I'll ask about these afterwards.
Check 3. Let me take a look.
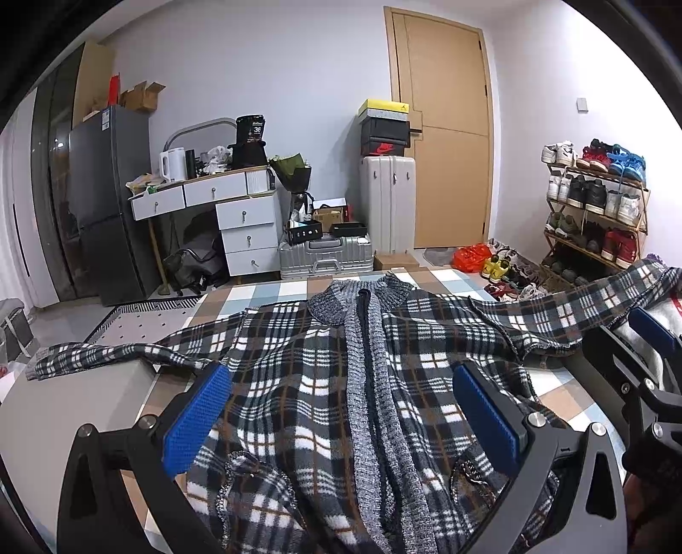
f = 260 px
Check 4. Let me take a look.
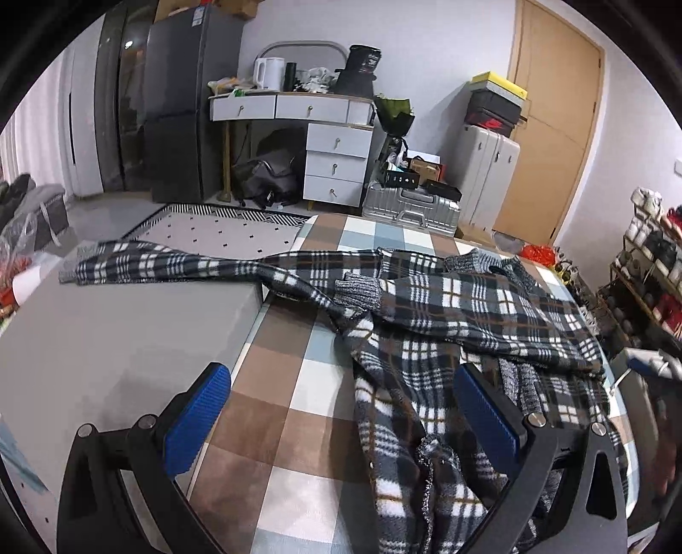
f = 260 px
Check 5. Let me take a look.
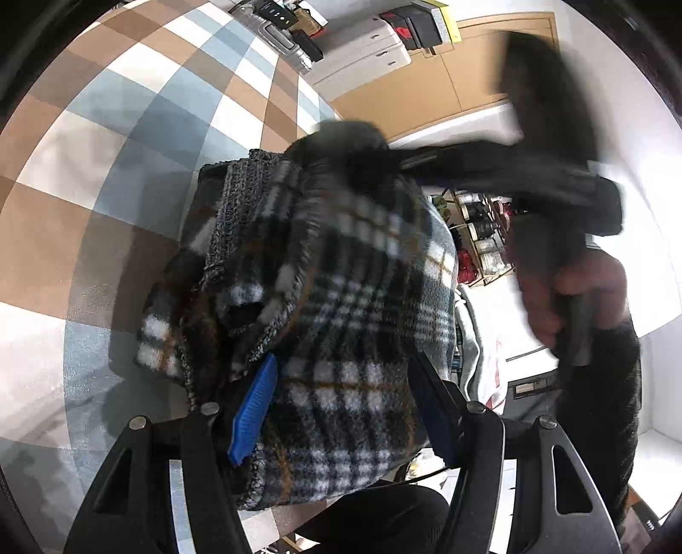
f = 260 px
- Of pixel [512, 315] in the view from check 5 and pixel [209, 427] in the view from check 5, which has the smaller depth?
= pixel [209, 427] in the view from check 5
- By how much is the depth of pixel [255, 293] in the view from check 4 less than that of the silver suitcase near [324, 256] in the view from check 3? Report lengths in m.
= 1.02
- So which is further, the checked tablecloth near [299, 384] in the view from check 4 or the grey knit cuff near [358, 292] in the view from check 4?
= grey knit cuff
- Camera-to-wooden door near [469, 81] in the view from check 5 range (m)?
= 1.42
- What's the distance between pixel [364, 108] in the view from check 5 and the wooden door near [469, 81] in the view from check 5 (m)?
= 0.92
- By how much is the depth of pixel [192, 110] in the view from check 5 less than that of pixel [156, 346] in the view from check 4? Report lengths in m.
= 0.04
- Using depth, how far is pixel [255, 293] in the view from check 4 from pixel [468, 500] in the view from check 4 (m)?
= 0.28
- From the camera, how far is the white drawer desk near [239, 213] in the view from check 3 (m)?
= 1.30
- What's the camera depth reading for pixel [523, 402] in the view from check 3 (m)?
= 0.23
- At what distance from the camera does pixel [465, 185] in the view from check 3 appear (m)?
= 1.86
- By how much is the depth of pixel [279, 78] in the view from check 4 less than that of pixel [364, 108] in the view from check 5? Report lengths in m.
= 0.76
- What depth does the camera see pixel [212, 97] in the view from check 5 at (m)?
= 0.18
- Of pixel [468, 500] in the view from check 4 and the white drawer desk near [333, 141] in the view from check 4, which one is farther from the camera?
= white drawer desk near [333, 141] in the view from check 4
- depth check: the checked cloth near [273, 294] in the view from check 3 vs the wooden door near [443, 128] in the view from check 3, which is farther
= wooden door
